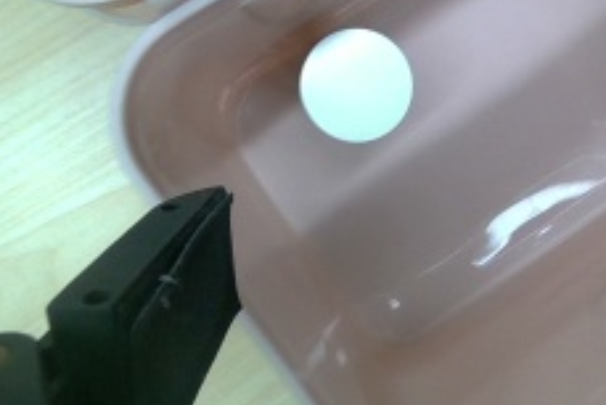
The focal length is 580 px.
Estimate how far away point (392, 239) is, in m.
0.27
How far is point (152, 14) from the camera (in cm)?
13.3
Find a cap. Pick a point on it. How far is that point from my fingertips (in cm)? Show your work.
Where the fingertips would meet: at (438, 221), depth ≈ 11.4 cm
Cap: at (355, 86), depth ≈ 20.3 cm
Forward = object depth − fingertip depth = 20.3 − 11.4 = 8.9 cm
Right of the fingertips ≈ -2.1 cm
Down from the fingertips ≈ -4.2 cm
Straight-line distance = √(forward² + right² + down²) = √(8.9² + (-2.1)² + (-4.2)²) = 10.1 cm
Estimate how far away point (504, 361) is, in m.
0.23
